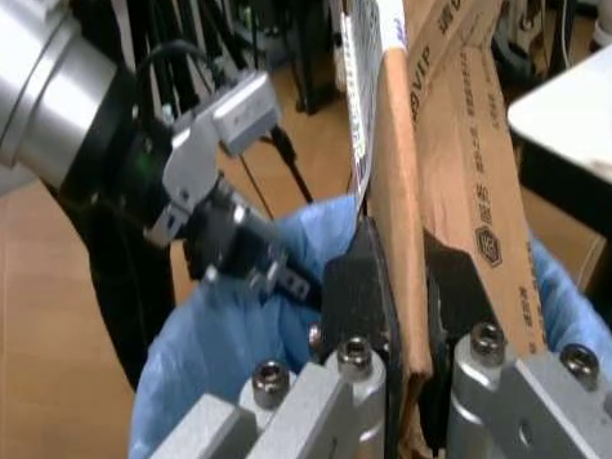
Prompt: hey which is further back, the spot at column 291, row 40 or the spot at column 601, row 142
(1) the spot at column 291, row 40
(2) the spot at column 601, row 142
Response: (1) the spot at column 291, row 40

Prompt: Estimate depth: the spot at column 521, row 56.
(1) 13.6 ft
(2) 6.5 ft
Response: (2) 6.5 ft

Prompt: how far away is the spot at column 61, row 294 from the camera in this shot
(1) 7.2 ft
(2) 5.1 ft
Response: (2) 5.1 ft

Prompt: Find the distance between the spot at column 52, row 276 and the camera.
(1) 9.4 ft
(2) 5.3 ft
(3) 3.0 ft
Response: (2) 5.3 ft

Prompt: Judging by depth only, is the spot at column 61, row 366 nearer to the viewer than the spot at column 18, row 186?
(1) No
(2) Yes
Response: (2) Yes

